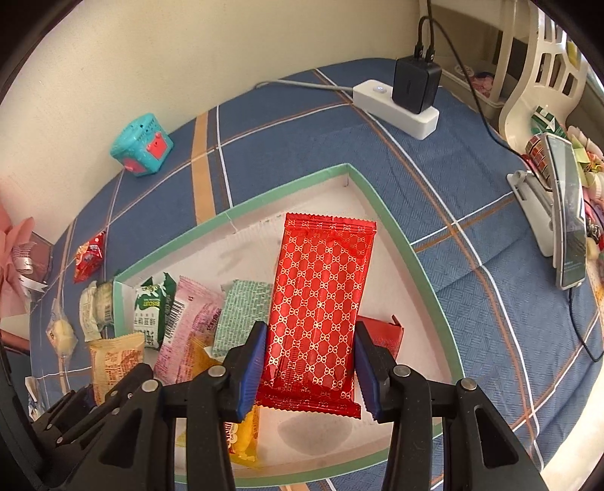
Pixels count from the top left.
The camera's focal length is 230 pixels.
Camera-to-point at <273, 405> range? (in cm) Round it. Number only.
10

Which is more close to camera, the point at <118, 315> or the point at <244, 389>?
point at <244, 389>

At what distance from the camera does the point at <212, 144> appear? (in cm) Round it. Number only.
28

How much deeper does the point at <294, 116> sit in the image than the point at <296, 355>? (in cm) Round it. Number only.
17

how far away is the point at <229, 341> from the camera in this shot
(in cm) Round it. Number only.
14

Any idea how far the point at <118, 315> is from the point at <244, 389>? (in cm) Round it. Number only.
23

